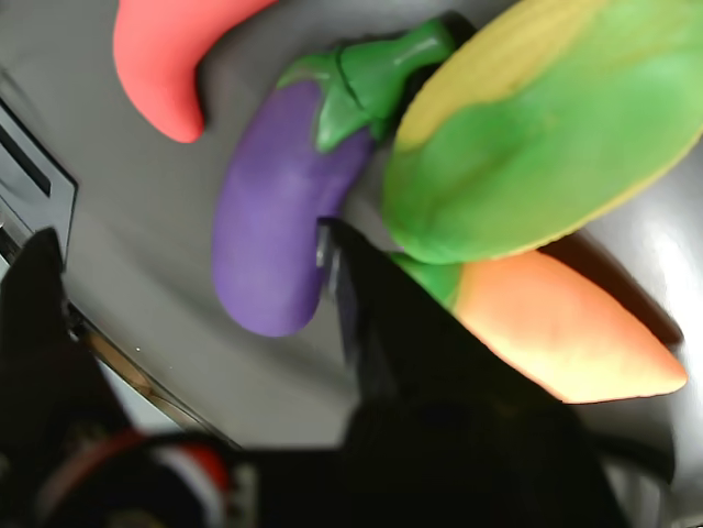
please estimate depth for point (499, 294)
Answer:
Point (499, 294) appears at a camera distance of 13.5 cm.
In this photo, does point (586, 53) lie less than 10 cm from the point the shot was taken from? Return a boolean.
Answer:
true
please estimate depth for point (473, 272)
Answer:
The picture puts point (473, 272) at a depth of 13.7 cm.
